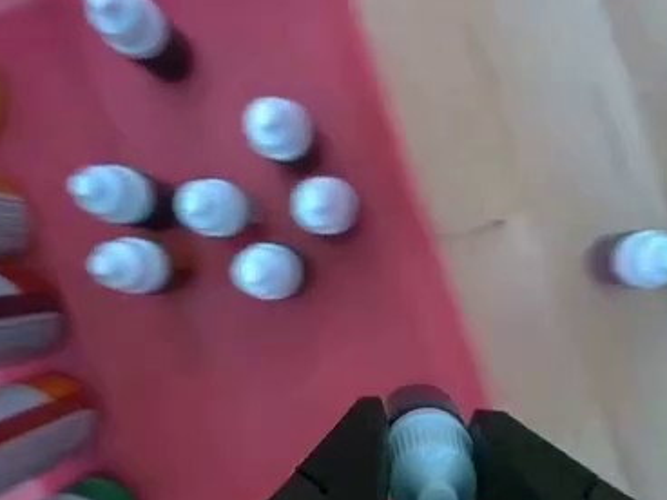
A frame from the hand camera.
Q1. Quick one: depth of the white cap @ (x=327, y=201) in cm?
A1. 16.9 cm

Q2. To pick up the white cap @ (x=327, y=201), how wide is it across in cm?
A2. 2.1 cm

